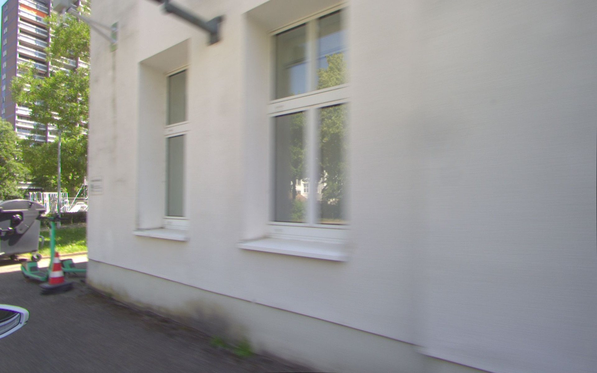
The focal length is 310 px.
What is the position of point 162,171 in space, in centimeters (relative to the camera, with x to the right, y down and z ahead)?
(-202, -29, 451)

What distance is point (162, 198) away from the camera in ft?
14.7

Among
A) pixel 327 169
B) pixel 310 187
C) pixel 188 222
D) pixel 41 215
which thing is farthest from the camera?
pixel 41 215

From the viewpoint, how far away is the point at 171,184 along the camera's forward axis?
4557 mm

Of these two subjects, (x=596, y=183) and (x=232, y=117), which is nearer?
(x=596, y=183)

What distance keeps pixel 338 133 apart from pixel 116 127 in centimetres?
340

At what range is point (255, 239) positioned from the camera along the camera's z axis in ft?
10.5

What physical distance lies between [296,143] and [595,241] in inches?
112

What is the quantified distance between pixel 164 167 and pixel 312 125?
2.60 metres

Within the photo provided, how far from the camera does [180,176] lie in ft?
15.8

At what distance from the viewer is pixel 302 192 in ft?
12.3

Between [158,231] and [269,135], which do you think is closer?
[269,135]

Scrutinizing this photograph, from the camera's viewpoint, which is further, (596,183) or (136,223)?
(136,223)

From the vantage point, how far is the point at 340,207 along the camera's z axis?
344 cm

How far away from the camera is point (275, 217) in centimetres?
339

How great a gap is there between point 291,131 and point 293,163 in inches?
14.8

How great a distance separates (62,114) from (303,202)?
17293mm

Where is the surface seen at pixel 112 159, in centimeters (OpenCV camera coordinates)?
(-286, -48, 468)

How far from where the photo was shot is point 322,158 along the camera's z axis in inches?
123

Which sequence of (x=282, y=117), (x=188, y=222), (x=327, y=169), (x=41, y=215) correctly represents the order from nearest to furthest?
(x=282, y=117) → (x=327, y=169) → (x=188, y=222) → (x=41, y=215)

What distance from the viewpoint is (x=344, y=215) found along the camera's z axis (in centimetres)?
341

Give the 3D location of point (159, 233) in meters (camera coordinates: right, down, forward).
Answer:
(-2.03, 0.59, 4.46)

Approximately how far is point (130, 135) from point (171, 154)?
59cm
